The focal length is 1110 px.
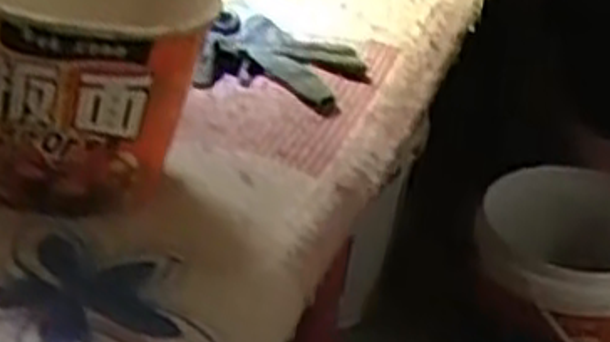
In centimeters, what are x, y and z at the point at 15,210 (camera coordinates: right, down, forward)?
(-14.4, 2.0, 56.1)

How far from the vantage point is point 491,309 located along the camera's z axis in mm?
1154

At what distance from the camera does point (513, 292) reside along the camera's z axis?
3.721ft

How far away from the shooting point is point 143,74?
1.760 ft

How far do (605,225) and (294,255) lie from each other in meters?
0.676

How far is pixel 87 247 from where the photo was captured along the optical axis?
1.747 feet

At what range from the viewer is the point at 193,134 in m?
0.660

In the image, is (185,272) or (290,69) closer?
(185,272)

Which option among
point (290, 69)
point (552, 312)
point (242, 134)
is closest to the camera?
point (242, 134)

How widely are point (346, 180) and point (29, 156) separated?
19.2cm

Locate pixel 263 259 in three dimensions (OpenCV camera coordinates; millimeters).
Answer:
(-21, 44, 562)

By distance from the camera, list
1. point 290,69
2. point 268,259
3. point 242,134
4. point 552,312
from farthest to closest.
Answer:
1. point 552,312
2. point 290,69
3. point 242,134
4. point 268,259

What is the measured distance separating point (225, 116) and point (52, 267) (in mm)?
200

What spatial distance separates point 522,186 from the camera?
120.8 centimetres

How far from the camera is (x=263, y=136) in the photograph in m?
0.665

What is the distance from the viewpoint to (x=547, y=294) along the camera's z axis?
1.111m

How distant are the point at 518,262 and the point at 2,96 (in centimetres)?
71.3

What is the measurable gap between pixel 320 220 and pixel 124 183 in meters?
0.107

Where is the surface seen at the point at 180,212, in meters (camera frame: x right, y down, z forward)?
(-0.065, 0.021, 0.578)

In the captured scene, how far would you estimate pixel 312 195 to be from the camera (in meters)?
0.611

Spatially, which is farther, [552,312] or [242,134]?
[552,312]

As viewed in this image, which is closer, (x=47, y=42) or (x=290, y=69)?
(x=47, y=42)

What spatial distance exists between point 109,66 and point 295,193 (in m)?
0.138
